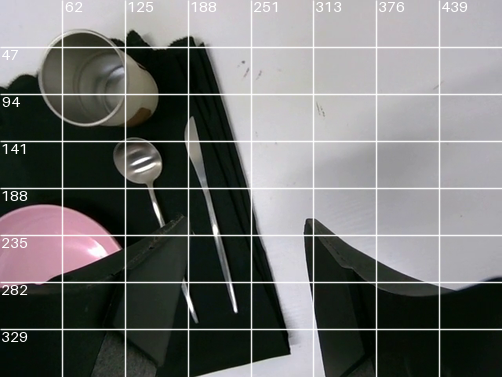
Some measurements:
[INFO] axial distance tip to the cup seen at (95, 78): 0.202 metres.
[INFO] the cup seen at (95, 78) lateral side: Left.
